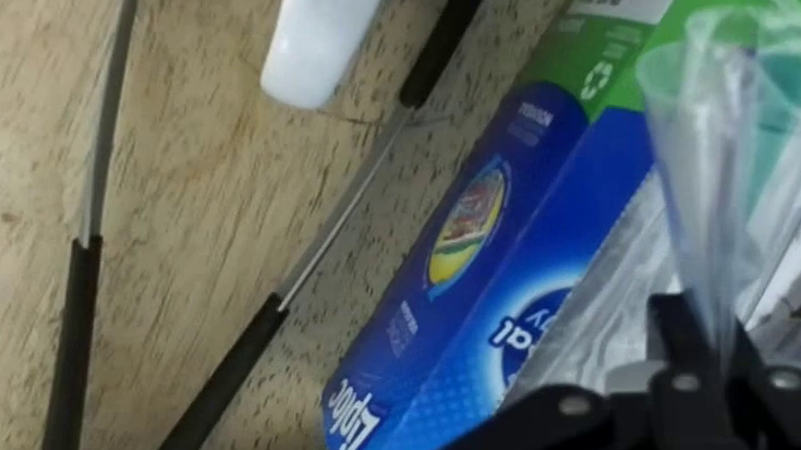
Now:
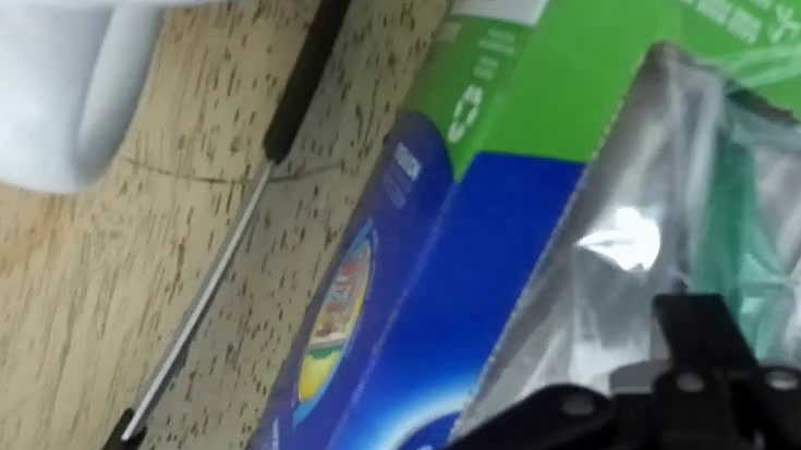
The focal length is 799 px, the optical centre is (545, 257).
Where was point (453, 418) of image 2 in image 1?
[552, 292]
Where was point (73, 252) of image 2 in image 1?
[247, 167]
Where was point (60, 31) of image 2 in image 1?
out of view
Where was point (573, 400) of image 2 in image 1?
on the gripper
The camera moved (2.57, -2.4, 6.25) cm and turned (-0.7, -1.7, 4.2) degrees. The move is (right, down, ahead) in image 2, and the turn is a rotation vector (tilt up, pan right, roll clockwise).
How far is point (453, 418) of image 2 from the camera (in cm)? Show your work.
Same point in image 1: (552, 292)
Lens distortion: small
Corrected for the turn = (552, 292) rotated by (0.7, 1.7, -4.2) degrees = (578, 281)
Parallax in y = 281 − 418 = -137 px
Pixels from centre = 281 − 257 = 24 px
Depth = (focal length × move down − pixels from centre × move ahead) ÷ parallax = (799 × (-2.4) − 24 × 6.25) ÷ (-137) = (-1917.6 − 150) ÷ (-137) = -2067.6 ÷ (-137) = 15.1 cm
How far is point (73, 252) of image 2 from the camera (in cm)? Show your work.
Same point in image 1: (247, 167)
Lens distortion: small
Corrected for the turn = (247, 167) rotated by (0.7, 1.7, -4.2) degrees = (267, 179)
Parallax in x = 267 − 73 = 194 px
Pixels from centre = 267 − 545 = -278 px
Depth = (focal length × move right − pixels from centre × move ahead) ÷ parallax = (799 × 2.57 − (-278) × 6.25) ÷ 194 = (2053.43 − (-1737.5)) ÷ 194 = 3790.93 ÷ 194 = 19.5 cm
